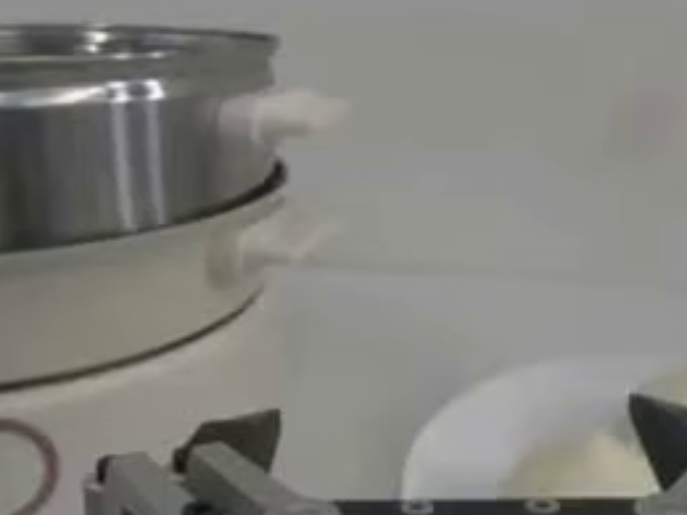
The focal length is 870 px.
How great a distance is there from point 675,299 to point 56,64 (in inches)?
20.86

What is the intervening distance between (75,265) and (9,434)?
0.075 meters

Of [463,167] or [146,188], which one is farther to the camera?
[463,167]

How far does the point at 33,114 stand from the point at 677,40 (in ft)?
1.729

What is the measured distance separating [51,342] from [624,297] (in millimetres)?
485

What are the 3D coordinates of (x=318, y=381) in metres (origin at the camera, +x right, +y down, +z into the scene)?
(-0.015, 0.080, 0.577)

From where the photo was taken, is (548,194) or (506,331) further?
(548,194)

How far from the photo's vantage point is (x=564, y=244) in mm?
742

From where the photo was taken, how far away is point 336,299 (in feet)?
2.327

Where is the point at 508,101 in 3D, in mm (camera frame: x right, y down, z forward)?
(140, -131, 721)

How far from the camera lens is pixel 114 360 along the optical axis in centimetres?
38.7

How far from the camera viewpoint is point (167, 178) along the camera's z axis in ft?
1.249

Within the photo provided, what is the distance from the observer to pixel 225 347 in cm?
42.9

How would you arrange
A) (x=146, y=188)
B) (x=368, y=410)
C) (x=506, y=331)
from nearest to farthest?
(x=146, y=188) → (x=368, y=410) → (x=506, y=331)

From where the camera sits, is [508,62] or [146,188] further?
[508,62]

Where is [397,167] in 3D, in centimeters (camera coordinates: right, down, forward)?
(4.9, -7.9, 75.8)

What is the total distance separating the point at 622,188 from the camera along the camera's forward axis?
28.30 inches

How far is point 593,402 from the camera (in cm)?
50.6

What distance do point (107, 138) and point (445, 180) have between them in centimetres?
43.4

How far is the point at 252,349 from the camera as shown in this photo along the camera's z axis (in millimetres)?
451

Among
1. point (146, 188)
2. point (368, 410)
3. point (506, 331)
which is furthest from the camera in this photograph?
point (506, 331)

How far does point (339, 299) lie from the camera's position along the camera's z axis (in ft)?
2.326

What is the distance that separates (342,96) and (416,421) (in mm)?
332
